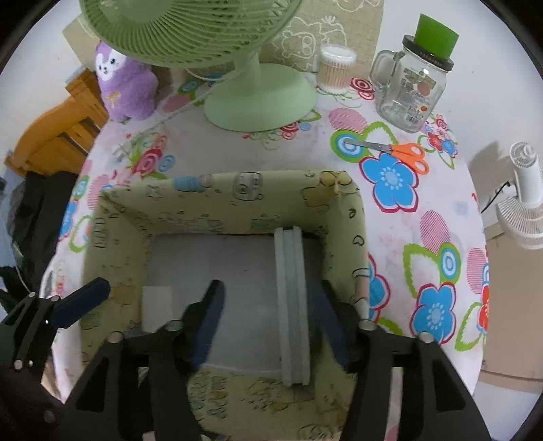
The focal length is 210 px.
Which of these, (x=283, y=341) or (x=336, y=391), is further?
(x=283, y=341)

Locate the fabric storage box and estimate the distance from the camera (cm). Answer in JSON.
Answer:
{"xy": [234, 200], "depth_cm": 13.1}

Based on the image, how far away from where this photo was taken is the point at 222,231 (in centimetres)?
18.4

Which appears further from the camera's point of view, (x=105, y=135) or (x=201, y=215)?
(x=105, y=135)

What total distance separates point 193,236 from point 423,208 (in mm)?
268

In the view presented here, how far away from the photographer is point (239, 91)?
0.824 feet

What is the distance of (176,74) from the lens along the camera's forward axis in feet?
0.999

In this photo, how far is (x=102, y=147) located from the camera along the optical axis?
0.289 metres

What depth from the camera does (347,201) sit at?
0.370ft

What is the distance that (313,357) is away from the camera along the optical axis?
13.9 centimetres

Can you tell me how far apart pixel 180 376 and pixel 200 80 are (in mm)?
444

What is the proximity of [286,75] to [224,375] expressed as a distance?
0.392 m

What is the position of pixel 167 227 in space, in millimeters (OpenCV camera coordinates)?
(-95, -4, 177)

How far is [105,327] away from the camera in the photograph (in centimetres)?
11.9

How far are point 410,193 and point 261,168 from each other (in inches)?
7.29

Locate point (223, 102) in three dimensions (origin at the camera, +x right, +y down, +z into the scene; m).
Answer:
(-0.067, -0.188, 0.256)

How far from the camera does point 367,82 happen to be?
0.284 m

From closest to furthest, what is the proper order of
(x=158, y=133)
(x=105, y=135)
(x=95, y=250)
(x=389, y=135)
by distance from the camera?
1. (x=95, y=250)
2. (x=389, y=135)
3. (x=158, y=133)
4. (x=105, y=135)
